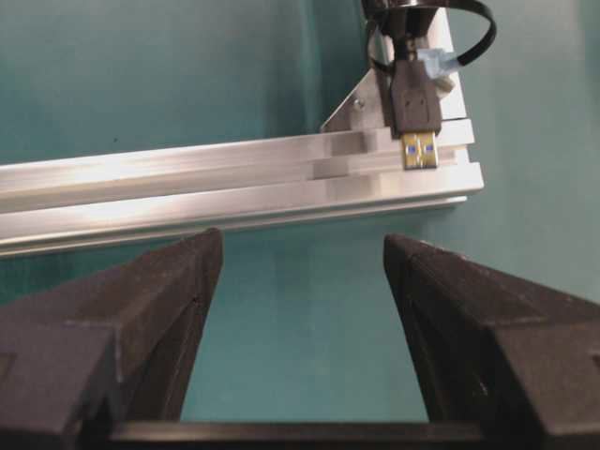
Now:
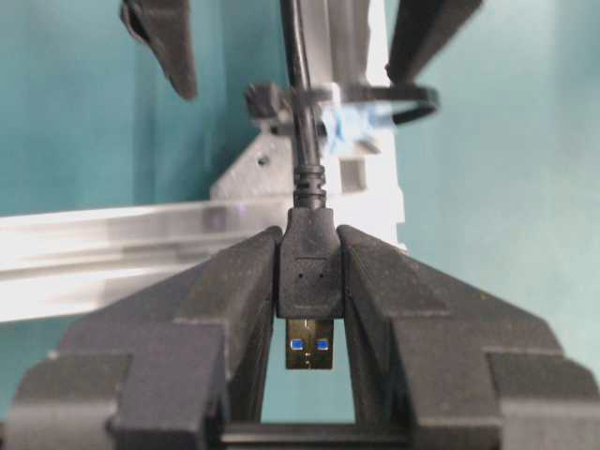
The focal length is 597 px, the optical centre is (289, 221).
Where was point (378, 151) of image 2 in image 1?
[449, 87]
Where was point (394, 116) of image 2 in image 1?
[459, 58]
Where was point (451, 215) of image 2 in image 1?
[511, 158]
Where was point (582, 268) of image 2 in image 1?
out of view
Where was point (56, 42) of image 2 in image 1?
[193, 40]
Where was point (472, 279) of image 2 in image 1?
[535, 210]
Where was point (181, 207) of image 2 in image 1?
[299, 137]
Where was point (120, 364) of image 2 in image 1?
on the gripper
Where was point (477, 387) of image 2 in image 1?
on the gripper
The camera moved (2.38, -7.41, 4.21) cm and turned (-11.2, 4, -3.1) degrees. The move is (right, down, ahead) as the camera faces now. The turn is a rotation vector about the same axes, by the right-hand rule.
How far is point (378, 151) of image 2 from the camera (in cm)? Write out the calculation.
In image 1: (449, 87)
Lens distortion: small
Corrected for the turn = (449, 87) rotated by (11.2, -4, 3.1) degrees = (424, -31)
Shift in y = -31 - 151 = -182 px
Pixels from centre = -31 - 221 = -252 px
Depth = (focal length * move down - pixels from centre * move ahead) / shift = (597 * (-7.41) - (-252) * 4.21) / (-182) = (-4423.77 - (-1060.92)) / (-182) = -3362.85 / (-182) = 18.5 cm
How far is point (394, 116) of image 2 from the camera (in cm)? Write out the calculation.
In image 1: (459, 58)
Lens distortion: small
Corrected for the turn = (459, 58) rotated by (11.2, -4, 3.1) degrees = (438, -63)
Shift in y = -63 - 116 = -179 px
Pixels from centre = -63 - 221 = -284 px
Depth = (focal length * move down - pixels from centre * move ahead) / shift = (597 * (-7.41) - (-284) * 4.21) / (-179) = (-4423.77 - (-1195.64)) / (-179) = -3228.13 / (-179) = 18.0 cm
